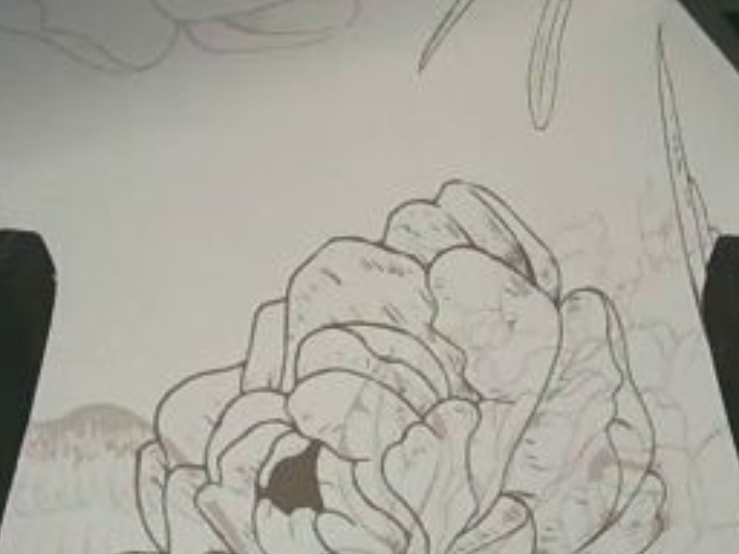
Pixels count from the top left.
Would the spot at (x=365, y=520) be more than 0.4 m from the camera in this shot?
nope
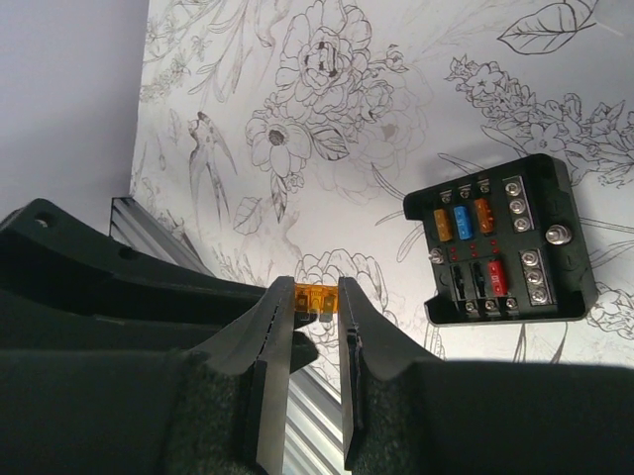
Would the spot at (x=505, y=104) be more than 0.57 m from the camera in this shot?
nope
